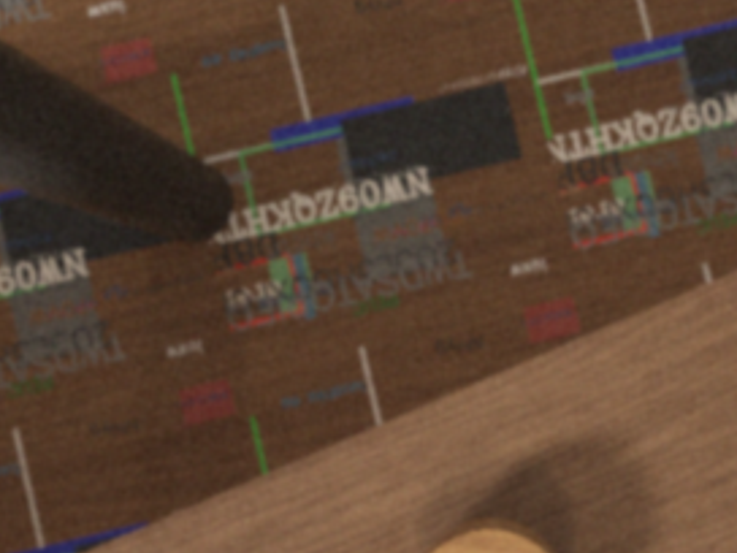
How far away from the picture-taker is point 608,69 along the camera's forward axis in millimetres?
933

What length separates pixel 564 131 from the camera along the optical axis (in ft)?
3.069

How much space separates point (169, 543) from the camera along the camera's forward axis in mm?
318

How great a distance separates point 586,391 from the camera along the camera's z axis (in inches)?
11.71

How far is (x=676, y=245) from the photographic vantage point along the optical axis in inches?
35.61
